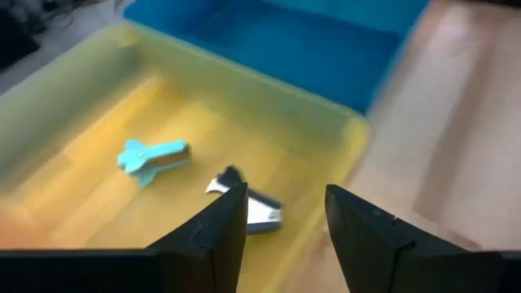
In this image, the light blue staple remover seen at x=152, y=159 sits on the gripper's left.
In the gripper's forward direction, the gap from the tips to the light blue staple remover seen at x=152, y=159 measures 3.8 in.
